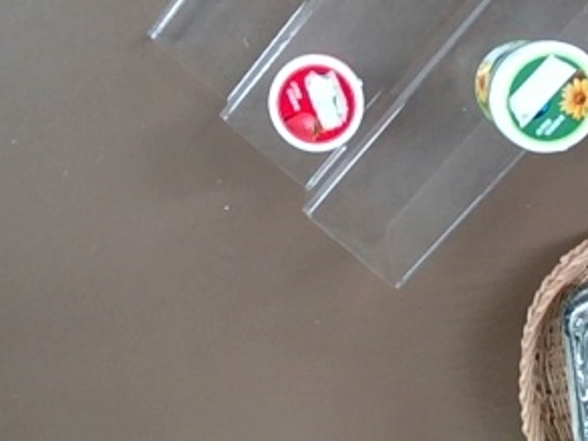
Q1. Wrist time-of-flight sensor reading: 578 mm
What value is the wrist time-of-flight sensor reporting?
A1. The wrist time-of-flight sensor reads 578 mm.

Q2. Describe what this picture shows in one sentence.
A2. Two round containers, one with a red lid and one with a green lid, sit on a clear plastic rack with channels on a brown surface, with part of a wicker basket at the right edge.

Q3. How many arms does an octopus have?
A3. An octopus has eight arms.

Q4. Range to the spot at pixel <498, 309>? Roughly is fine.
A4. Approx. 64 centimeters

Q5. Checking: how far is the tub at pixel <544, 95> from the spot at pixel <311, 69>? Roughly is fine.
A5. Approx. 12 centimeters

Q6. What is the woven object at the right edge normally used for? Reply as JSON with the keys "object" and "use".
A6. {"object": "wicker basket", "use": "holding or carrying items"}

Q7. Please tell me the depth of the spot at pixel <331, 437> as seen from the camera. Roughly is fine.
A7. Approx. 67 centimeters

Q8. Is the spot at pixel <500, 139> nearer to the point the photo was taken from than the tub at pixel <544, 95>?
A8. No

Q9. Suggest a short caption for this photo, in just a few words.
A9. Two lidded tubs on a clear rack

